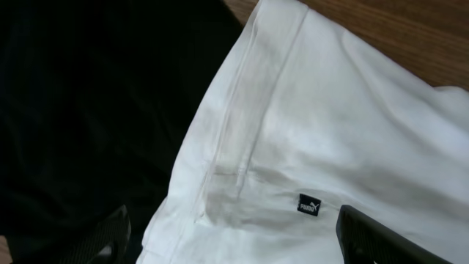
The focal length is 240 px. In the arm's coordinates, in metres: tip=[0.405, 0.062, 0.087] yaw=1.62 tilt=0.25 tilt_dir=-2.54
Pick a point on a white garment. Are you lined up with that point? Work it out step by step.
White garment: pixel (321, 125)
Spot straight below the gripper: (247, 154)
Offset right in the picture ≈ 0.053 m
Offset up in the picture ≈ 0.018 m
Picture right, in the arm's axes = (cos(yaw), sin(yaw)) = (cos(1.62), sin(1.62)) = (-0.049, 0.999)
Picture up, in the arm's axes = (-sin(yaw), cos(yaw)) = (-0.999, -0.049)
Move = offset right × picture right + offset up × picture up = 0.053 × (-0.049, 0.999) + 0.018 × (-0.999, -0.049) = (-0.021, 0.052) m
Goal = tip + move = (0.405, 0.062) + (-0.021, 0.052) = (0.384, 0.114) m
Distance to move = √((-0.021)² + 0.052²) = 0.056 m
Lined up (within 0.02 m)? 0.056 ≥ 0.02, so no
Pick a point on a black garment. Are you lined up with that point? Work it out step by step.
Black garment: pixel (111, 61)
Spot straight below the gripper: (247, 154)
Offset right in the picture ≈ -0.090 m
Offset up in the picture ≈ 0.063 m
Picture right, in the arm's axes = (cos(yaw), sin(yaw)) = (cos(1.62), sin(1.62)) = (-0.049, 0.999)
Picture up, in the arm's axes = (-sin(yaw), cos(yaw)) = (-0.999, -0.049)
Move = offset right × picture right + offset up × picture up = -0.090 × (-0.049, 0.999) + 0.063 × (-0.999, -0.049) = (-0.059, -0.093) m
Goal = tip + move = (0.405, 0.062) + (-0.059, -0.093) = (0.346, -0.031) m
Distance to move = √((-0.059)² + (-0.093)²) = 0.110 m
Lined up (within 0.02 m)? 0.110 ≥ 0.02, so no
